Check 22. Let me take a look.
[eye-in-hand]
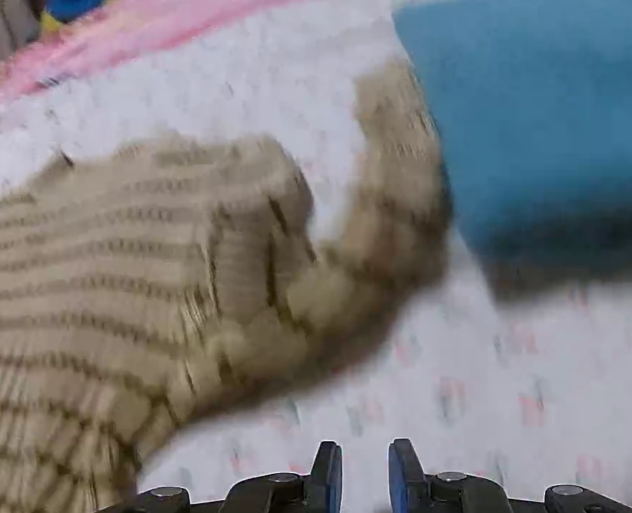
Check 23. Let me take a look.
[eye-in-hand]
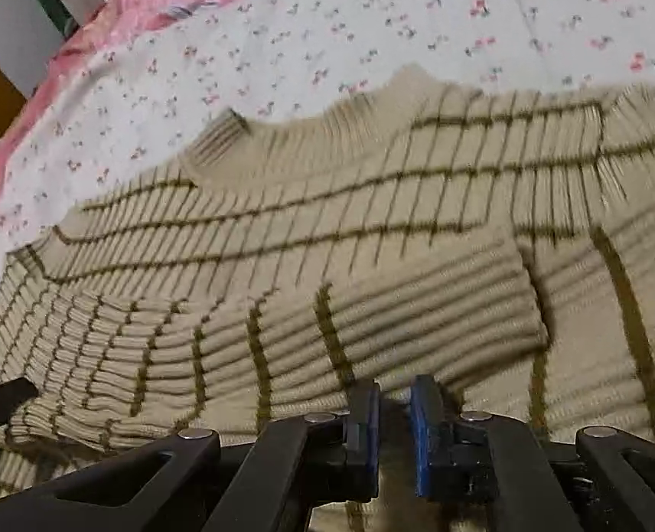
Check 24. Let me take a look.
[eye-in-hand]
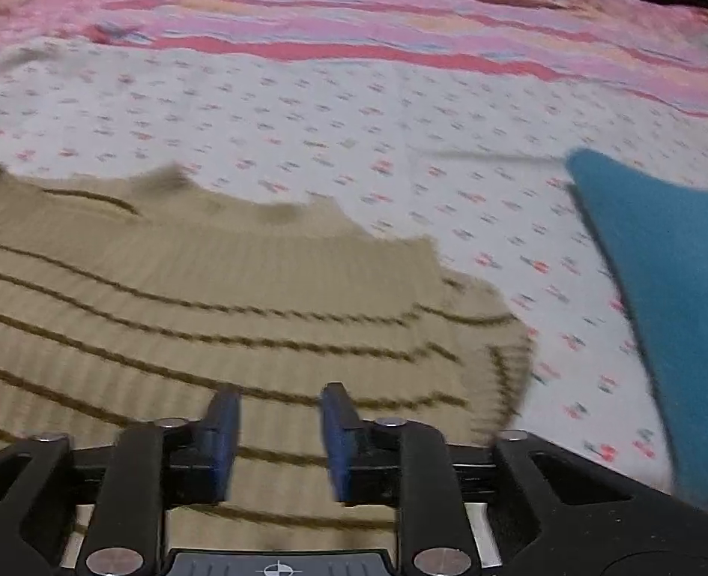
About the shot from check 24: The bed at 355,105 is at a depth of 53 centimeters.
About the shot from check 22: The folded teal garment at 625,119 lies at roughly 19 centimeters from the camera.
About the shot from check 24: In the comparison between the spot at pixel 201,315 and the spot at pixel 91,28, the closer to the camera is the spot at pixel 201,315.
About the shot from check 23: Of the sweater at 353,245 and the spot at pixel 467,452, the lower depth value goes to the spot at pixel 467,452.
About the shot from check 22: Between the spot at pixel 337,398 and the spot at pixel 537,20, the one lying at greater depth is the spot at pixel 537,20.
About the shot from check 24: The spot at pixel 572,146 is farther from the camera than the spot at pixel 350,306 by 21 centimeters.
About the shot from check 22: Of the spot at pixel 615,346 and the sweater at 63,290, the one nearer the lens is the spot at pixel 615,346.
